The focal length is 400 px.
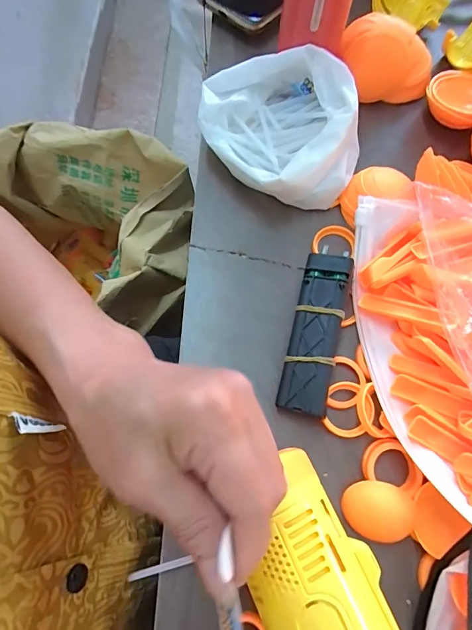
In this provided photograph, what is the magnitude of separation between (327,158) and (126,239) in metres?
0.275

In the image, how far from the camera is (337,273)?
27.0cm

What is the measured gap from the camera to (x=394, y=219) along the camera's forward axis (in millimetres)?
293

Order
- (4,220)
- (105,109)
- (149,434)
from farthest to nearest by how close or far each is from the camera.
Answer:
(105,109), (4,220), (149,434)

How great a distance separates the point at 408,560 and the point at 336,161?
0.267 m

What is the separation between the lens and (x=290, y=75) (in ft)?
1.002

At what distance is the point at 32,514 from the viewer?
0.179 m

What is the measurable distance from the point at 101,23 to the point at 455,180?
64.52 inches

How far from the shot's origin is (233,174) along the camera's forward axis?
0.314 meters

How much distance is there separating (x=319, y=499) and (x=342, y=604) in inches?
1.75

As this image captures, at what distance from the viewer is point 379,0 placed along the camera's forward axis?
1.236ft

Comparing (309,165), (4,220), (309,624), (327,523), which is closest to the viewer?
(309,624)

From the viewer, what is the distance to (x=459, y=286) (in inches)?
10.05

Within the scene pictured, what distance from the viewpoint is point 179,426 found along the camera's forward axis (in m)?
0.143

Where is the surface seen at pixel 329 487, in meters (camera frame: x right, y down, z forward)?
(0.059, 0.109, 0.253)

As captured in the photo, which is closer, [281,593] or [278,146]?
[281,593]

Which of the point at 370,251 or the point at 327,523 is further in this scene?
the point at 370,251

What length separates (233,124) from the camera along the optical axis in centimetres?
31.5

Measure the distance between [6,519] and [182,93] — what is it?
1.356 metres

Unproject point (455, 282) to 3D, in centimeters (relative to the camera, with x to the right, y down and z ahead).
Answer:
(14.1, -2.1, 25.6)

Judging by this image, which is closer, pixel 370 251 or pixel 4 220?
pixel 4 220

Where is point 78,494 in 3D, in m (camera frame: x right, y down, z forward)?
(-0.084, 0.096, 0.214)

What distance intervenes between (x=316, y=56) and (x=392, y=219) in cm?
13.1
